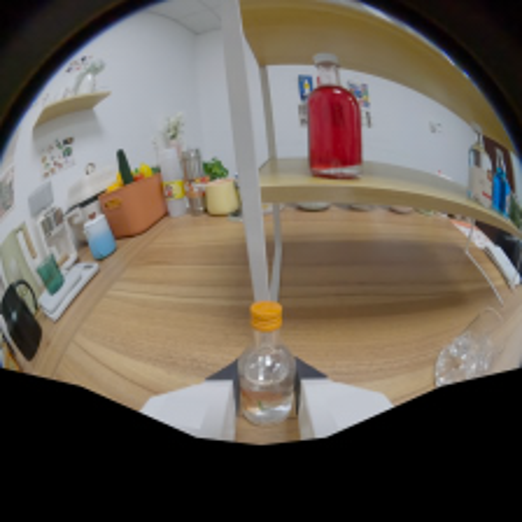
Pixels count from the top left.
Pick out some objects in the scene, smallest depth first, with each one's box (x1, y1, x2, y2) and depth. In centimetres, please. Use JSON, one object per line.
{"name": "red liquid bottle", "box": [308, 54, 361, 179], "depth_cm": 9.4}
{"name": "wooden shelf", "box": [259, 158, 522, 238], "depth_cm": 12.0}
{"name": "orange storage basket", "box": [98, 175, 168, 238], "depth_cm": 46.9}
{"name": "yellow pot", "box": [205, 179, 240, 214], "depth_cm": 51.2}
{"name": "clear glass", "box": [189, 191, 205, 217], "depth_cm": 54.2}
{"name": "green potted plant", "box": [203, 158, 228, 182], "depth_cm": 118.0}

